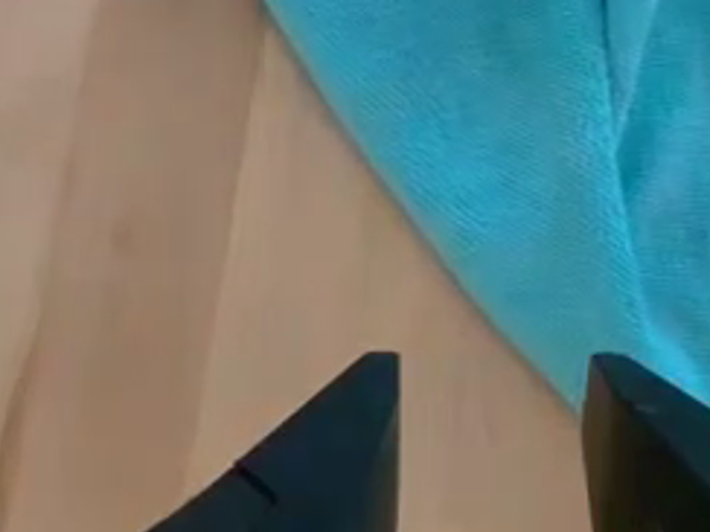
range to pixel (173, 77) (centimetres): 27.9
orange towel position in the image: No orange towel visible.
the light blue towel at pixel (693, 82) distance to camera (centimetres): 31.1
